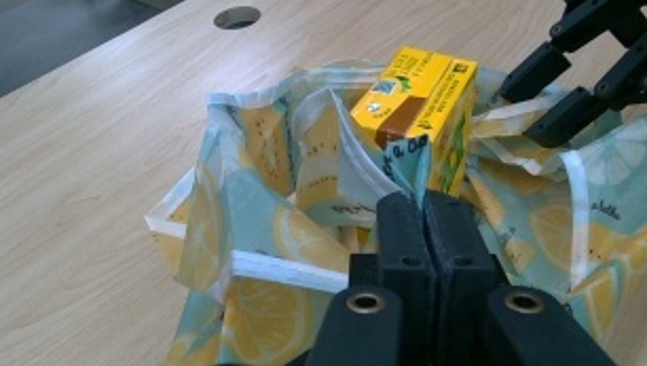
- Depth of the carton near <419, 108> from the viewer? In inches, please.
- About 7.5 in.
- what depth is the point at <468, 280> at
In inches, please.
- Around 2.9 in.
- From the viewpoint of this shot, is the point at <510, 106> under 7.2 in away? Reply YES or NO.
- NO
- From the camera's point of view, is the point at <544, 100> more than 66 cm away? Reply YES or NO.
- NO
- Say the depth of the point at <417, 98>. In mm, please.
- Roughly 196 mm from the viewpoint.
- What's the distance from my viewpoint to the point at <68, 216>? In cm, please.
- 32.9 cm, roughly.
